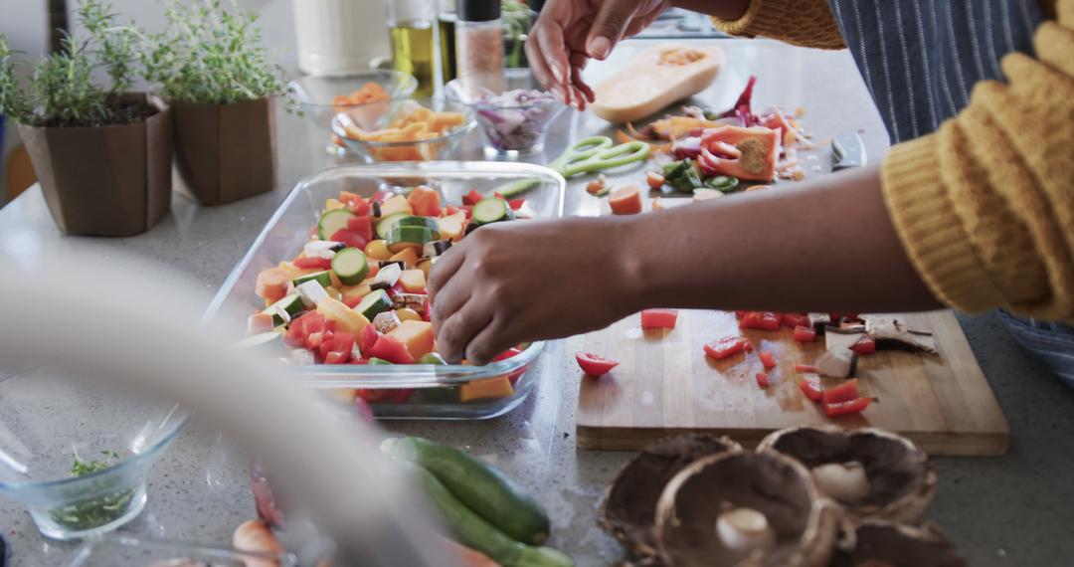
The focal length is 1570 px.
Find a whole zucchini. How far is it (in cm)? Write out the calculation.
Location: (477, 486)
Endpoints: (387, 440), (548, 531)
Apparent size = sqrt((548 - 387)**2 + (531 - 440)**2) = 185 px
Physical size ~ 11.1 cm
Depth = focal length * physical size / apparent size = 1570 * 11.1 / 185 = 94.2 cm
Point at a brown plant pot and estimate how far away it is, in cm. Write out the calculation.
Location: (105, 173)
Endpoints: (38, 178), (171, 167)
Apparent size = sqrt((171 - 38)**2 + (178 - 167)**2) = 133 px
Physical size ~ 10.7 cm
Depth = focal length * physical size / apparent size = 1570 * 10.7 / 133 = 126.3 cm
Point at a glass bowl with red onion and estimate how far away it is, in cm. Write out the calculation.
Location: (509, 111)
Endpoints: (445, 87), (547, 125)
Apparent size = sqrt((547 - 445)**2 + (125 - 87)**2) = 109 px
Physical size ~ 9.9 cm
Depth = focal length * physical size / apparent size = 1570 * 9.9 / 109 = 142.6 cm
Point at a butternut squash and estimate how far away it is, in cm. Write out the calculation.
Location: (656, 81)
Endpoints: (592, 108), (723, 52)
Apparent size = sqrt((723 - 592)**2 + (108 - 52)**2) = 142 px
Physical size ~ 14.1 cm
Depth = focal length * physical size / apparent size = 1570 * 14.1 / 142 = 155.9 cm
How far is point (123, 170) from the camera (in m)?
1.251
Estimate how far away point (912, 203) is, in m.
0.852
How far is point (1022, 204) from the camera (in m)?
0.827
